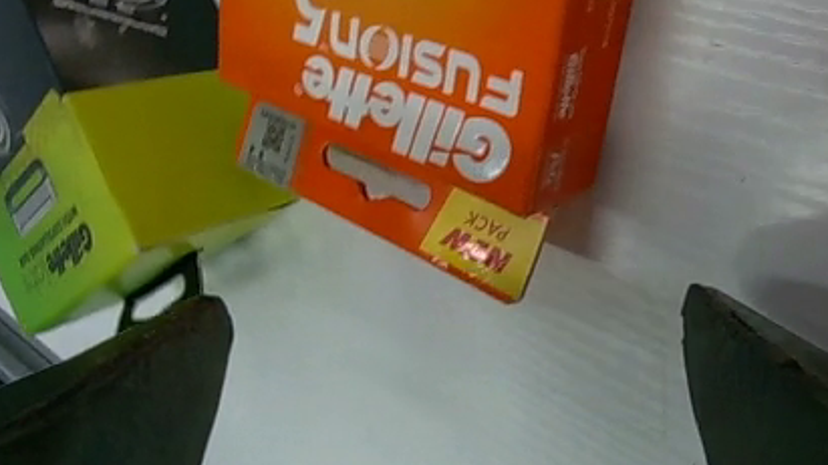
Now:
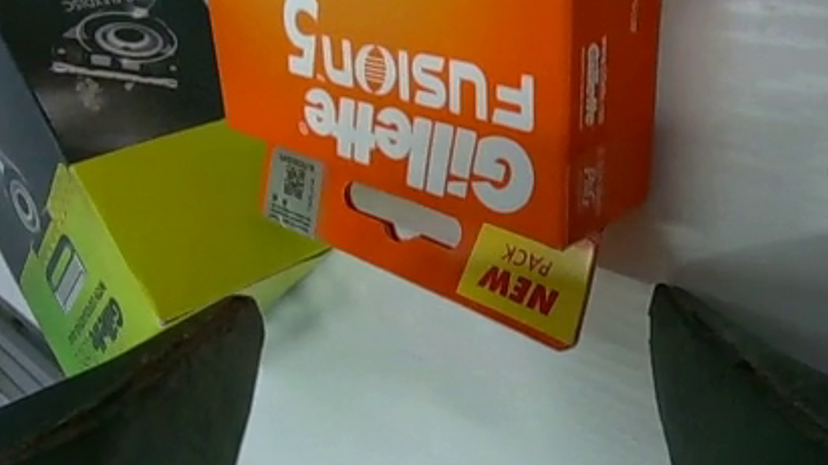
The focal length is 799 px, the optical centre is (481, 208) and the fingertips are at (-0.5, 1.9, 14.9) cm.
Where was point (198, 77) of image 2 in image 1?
[185, 29]
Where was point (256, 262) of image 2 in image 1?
[227, 205]
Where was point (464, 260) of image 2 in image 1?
[430, 220]
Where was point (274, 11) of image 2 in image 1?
out of view
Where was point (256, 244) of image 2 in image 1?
[229, 188]
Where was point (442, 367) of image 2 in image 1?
[385, 317]
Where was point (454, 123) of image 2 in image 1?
[445, 102]
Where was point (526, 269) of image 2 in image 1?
[485, 234]
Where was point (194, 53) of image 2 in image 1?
[184, 6]
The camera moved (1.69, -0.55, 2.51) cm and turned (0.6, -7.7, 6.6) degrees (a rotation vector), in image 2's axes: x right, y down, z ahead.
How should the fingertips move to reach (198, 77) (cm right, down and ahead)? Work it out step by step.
Match in image 1: (185, 29)
Lens distortion: small
Without the rotation = (185, 29) rotated by (-0.6, 7.7, -6.6) degrees = (285, 72)
Parallax in x = 285 - 198 = 87 px
Pixels from centre = 285 - 481 = -196 px
Depth = (focal length × move right - pixels from centre × move ahead) / parallax = (799 × 1.69 - (-196) × 2.51) / 87 = (1350.31 - (-491.96)) / 87 = 1842.27 / 87 = 21.2 cm
Right of the camera = (x - centre x) × depth / focal length = (198 - 481) × 21.2 / 799 = -7.5 cm
Down from the camera = (y - centre y) × depth / focal length = (77 - 208) × 21.2 / 799 = -3.5 cm
Offset = (right, down, depth) - fingertips = (-7.5, -3.5, 21.2) - (-0.5, 1.9, 14.9) = (-7.0, -5.4, 6.3) cm
Would the fingertips close on that exact spot? no
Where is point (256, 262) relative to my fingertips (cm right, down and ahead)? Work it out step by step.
Match in image 1: (227, 205)
Lens distortion: small
Without the rotation = (227, 205) rotated by (-0.6, 7.7, -6.6) degrees = (343, 236)
Parallax in x = 343 - 256 = 87 px
Pixels from centre = 343 - 481 = -138 px
Depth = (focal length × move right - pixels from centre × move ahead) / parallax = (799 × 1.69 - (-138) × 2.51) / 87 = (1350.31 - (-346.38)) / 87 = 1696.69 / 87 = 19.5 cm
Right of the camera = (x - centre x) × depth / focal length = (256 - 481) × 19.5 / 799 = -5.5 cm
Down from the camera = (y - centre y) × depth / focal length = (262 - 208) × 19.5 / 799 = 1.3 cm
Offset = (right, down, depth) - fingertips = (-5.5, 1.3, 19.5) - (-0.5, 1.9, 14.9) = (-5.0, -0.6, 4.6) cm
Would the fingertips close on that exact spot? no
